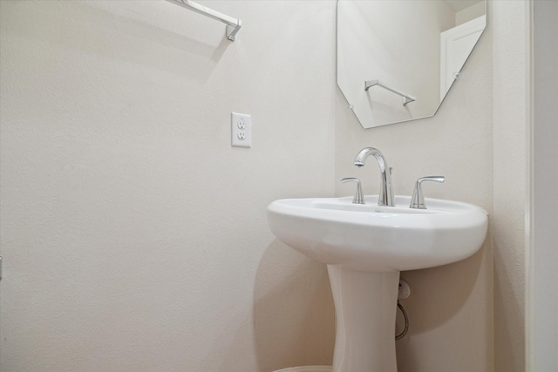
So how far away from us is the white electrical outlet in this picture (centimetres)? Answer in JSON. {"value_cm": 112.2}
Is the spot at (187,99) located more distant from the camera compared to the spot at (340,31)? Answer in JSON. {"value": false}
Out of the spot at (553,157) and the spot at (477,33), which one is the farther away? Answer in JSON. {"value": "spot at (477,33)"}
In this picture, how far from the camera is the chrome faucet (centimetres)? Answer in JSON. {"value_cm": 105.4}
